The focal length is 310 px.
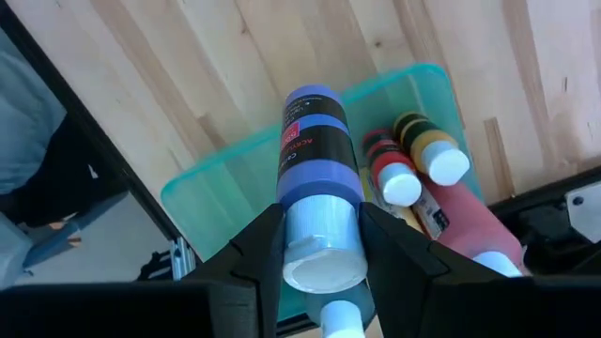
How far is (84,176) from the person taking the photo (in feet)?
2.02

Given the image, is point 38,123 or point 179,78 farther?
point 38,123

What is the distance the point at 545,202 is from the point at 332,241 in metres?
0.29

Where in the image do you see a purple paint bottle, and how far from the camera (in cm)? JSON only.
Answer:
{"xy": [313, 178], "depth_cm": 10.6}

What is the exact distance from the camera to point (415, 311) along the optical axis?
0.07 metres

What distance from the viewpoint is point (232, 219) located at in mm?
352

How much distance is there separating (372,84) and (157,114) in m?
0.21

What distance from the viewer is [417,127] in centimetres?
24.7

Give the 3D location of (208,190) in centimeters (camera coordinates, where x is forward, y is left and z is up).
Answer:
(33.9, 10.1, -2.5)

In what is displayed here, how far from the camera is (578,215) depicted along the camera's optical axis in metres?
0.26

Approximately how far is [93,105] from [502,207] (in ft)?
1.41

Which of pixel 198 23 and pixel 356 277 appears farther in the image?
pixel 198 23

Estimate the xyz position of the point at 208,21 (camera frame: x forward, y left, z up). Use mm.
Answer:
(270, 81, 130)

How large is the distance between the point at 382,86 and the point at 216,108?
160 millimetres

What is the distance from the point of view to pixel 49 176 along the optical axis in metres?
0.62

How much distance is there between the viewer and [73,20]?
0.905 feet

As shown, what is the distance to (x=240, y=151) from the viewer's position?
0.32 m

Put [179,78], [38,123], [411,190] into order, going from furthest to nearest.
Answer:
[38,123] > [179,78] > [411,190]
